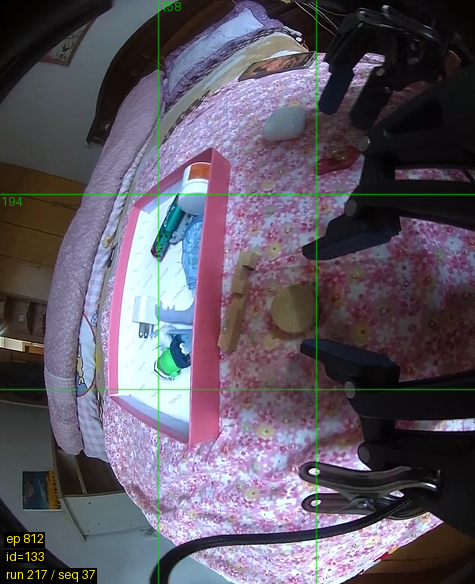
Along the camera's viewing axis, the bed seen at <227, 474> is 0.151m out.
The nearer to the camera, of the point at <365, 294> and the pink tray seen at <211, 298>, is the point at <365, 294>.
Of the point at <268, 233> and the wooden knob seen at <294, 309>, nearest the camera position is the wooden knob seen at <294, 309>.
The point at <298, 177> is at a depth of 0.166m.
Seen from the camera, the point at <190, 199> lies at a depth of 0.189m.
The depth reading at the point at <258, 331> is 0.163m.
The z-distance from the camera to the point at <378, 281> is 0.120m.
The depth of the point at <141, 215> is 0.299m.
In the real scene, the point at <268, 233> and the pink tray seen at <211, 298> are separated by 0.069m, point to point.
